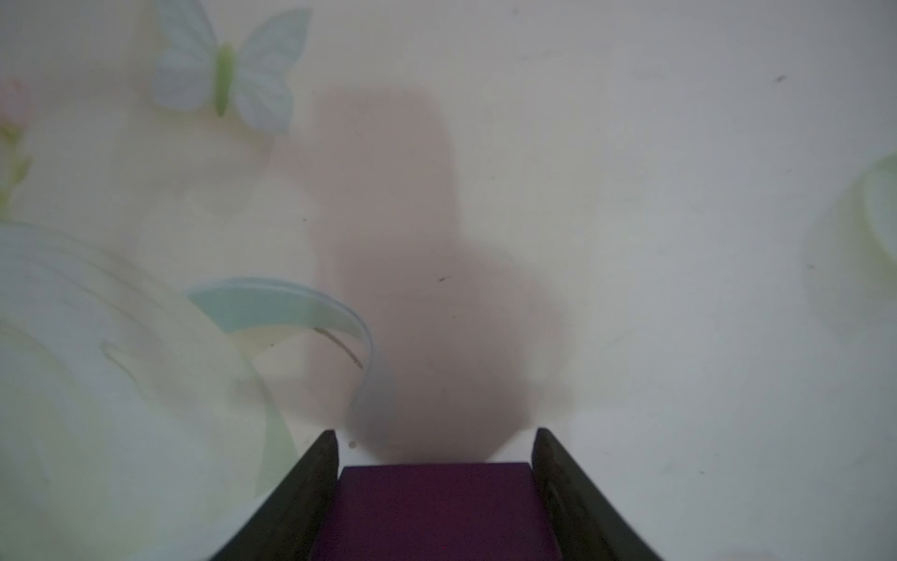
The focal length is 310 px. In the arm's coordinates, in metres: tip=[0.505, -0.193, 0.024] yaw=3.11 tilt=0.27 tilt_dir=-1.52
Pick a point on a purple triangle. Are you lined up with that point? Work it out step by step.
Purple triangle: at (437, 509)
Spot straight below the gripper: (439, 423)
Gap right in the picture ≈ 0.000 m
Gap up in the picture ≈ -0.007 m
Picture right, in the arm's axes = (cos(yaw), sin(yaw)) = (cos(3.11), sin(3.11)) = (-1.000, 0.032)
Picture up, in the arm's axes = (-sin(yaw), cos(yaw)) = (-0.032, -1.000)
Move = gap right × picture right + gap up × picture up = 0.000 × (-1.000, 0.032) + (-0.007) × (-0.032, -1.000) = (0.000, 0.007) m
Target = tip + move = (0.505, -0.193) + (0.000, 0.007) = (0.505, -0.186) m
Distance to move = √(0.000² + 0.007²) = 0.007 m
Lined up (within 0.02 m)? 0.007 < 0.02, so yes
